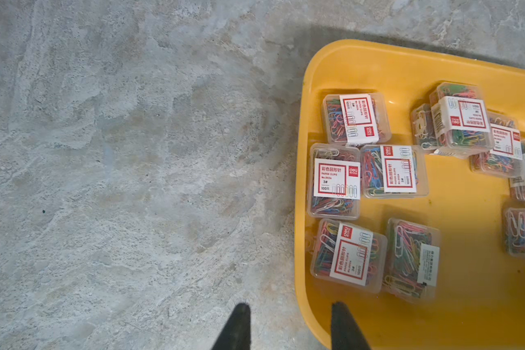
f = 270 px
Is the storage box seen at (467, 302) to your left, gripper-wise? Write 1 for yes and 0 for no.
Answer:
0
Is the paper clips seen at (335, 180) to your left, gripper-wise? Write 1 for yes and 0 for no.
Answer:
0
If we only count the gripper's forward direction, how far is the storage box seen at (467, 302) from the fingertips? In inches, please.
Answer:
5.5 inches.
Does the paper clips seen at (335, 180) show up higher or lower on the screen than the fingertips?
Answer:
Higher.
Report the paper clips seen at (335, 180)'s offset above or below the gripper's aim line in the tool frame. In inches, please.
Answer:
2.2 inches down.
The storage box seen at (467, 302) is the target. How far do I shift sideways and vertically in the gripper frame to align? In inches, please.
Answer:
7.7 inches to the right, then 7.2 inches down.
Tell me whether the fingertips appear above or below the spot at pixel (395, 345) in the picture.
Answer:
Above.
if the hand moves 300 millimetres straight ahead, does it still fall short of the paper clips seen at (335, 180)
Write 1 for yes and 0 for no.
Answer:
0
